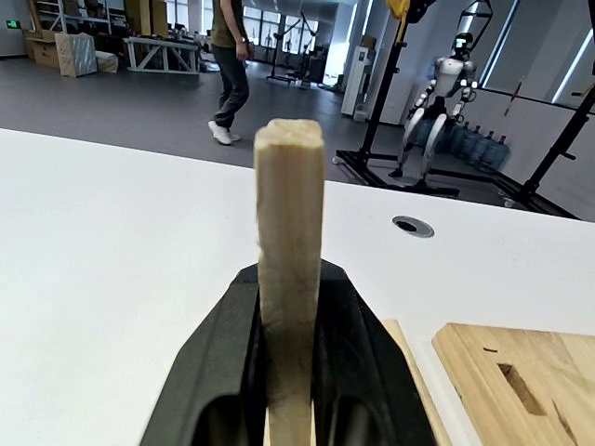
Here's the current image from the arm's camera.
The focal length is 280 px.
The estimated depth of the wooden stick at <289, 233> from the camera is 0.059 m.
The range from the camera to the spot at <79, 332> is 0.184 m.
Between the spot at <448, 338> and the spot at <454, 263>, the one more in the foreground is the spot at <448, 338>.
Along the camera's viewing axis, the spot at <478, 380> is 0.178 m out.
